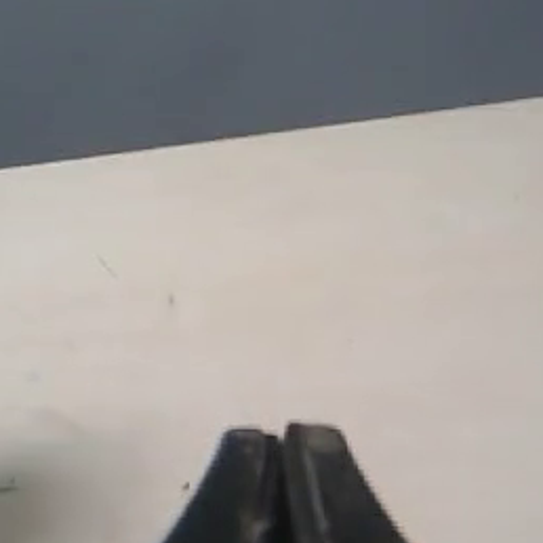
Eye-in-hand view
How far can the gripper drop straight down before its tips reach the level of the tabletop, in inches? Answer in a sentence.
I'd estimate 9.3 inches.
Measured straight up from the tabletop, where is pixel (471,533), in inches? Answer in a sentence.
It's 0.0 inches up.
